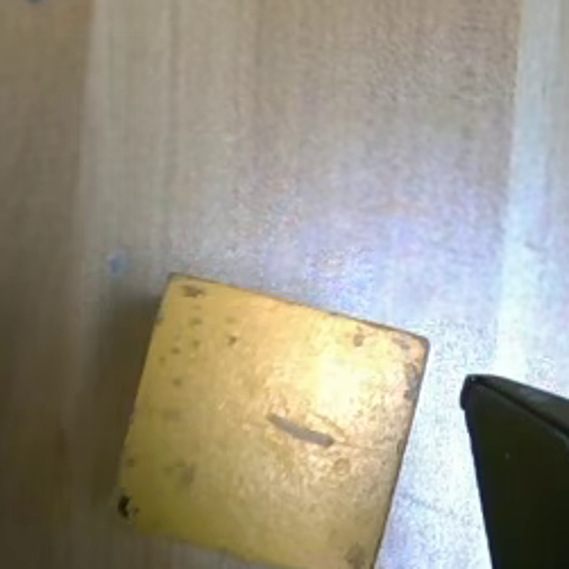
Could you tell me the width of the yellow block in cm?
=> I'd put it at 3.6 centimeters.
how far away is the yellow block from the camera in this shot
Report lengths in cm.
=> Estimated at 12.1 centimeters.
